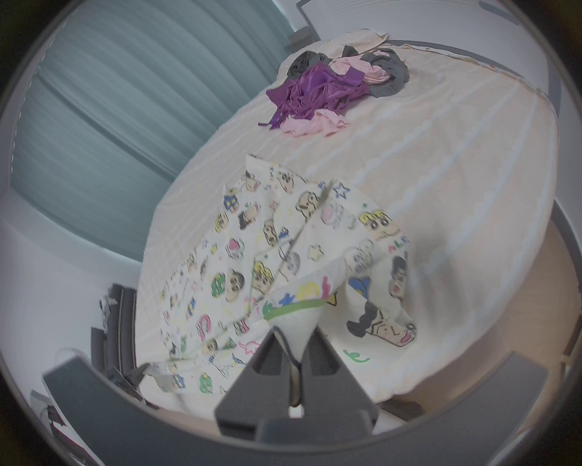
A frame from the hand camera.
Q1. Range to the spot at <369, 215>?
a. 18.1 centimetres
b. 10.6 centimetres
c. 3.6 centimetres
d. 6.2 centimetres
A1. a

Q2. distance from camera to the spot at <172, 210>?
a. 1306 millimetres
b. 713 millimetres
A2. b

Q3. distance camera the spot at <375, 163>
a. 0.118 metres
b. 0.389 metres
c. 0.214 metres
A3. c

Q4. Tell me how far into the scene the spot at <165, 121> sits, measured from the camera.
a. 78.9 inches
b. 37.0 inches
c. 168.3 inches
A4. b

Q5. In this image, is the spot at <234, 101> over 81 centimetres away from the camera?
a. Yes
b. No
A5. a

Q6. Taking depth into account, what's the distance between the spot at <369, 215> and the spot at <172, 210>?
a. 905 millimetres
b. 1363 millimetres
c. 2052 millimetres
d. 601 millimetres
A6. a

